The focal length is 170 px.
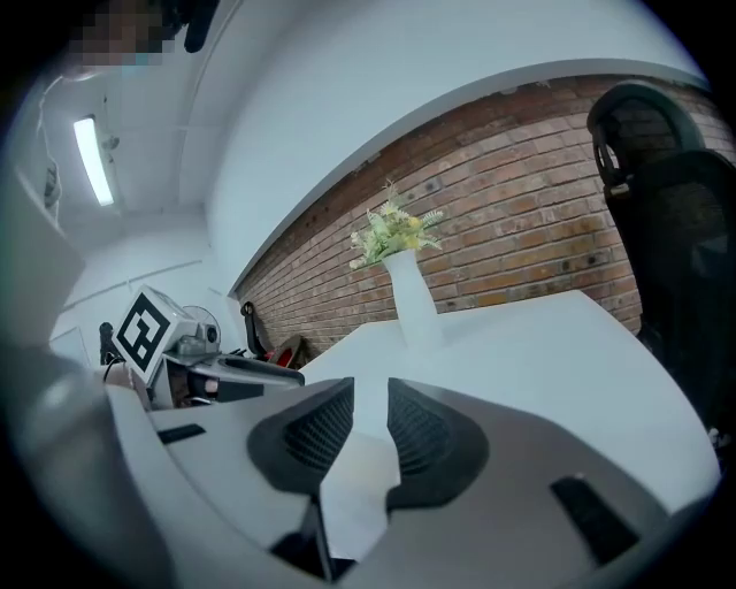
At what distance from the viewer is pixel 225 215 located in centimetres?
155.7

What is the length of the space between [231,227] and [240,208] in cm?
40.9

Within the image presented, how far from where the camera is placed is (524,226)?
0.450 m

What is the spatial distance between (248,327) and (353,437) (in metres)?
2.487

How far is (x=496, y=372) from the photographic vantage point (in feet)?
0.779

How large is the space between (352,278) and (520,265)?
0.770m

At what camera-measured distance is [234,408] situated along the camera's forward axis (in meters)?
0.051

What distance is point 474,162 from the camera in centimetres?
47.6

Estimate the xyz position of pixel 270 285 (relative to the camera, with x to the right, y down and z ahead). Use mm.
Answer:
(-976, -61, 1561)

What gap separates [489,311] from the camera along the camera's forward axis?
44.8cm

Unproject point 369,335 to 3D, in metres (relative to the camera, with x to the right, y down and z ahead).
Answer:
(-0.003, 0.161, 0.633)

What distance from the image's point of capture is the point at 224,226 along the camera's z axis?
64.93 inches

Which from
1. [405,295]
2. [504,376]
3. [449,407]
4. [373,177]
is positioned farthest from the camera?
[373,177]

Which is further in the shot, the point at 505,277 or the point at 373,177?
the point at 373,177

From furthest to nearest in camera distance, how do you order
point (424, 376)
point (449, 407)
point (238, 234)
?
point (238, 234) → point (424, 376) → point (449, 407)

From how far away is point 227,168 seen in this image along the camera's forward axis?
130.4 cm

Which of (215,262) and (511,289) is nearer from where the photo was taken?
(511,289)

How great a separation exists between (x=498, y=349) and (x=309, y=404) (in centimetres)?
36.1

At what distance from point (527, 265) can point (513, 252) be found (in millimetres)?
67

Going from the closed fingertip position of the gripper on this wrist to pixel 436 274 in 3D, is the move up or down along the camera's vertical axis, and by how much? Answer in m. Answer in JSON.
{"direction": "up", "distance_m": 0.126}

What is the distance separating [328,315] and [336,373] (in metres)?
0.752

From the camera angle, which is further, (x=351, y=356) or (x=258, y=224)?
(x=258, y=224)

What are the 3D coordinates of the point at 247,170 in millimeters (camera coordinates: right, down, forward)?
(-990, -980, 1056)

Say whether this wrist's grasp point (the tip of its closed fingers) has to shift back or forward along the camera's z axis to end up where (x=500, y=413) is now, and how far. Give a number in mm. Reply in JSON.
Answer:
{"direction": "back", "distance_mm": 51}

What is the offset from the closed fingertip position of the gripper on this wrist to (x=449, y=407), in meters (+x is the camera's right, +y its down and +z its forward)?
(0.043, 0.000, -0.040)

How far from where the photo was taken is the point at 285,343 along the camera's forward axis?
5.263ft

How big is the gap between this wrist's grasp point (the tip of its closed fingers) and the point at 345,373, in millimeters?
358
